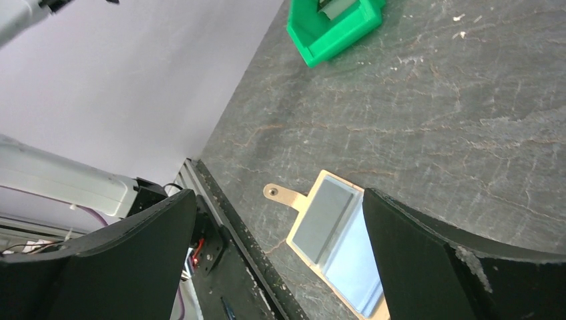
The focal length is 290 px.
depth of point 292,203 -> approximately 37.4 centimetres
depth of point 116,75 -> approximately 66.2 centimetres
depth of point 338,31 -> approximately 38.6 centimetres
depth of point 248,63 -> approximately 79.1 centimetres
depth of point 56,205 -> approximately 69.8 centimetres
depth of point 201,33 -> approximately 71.4 centimetres
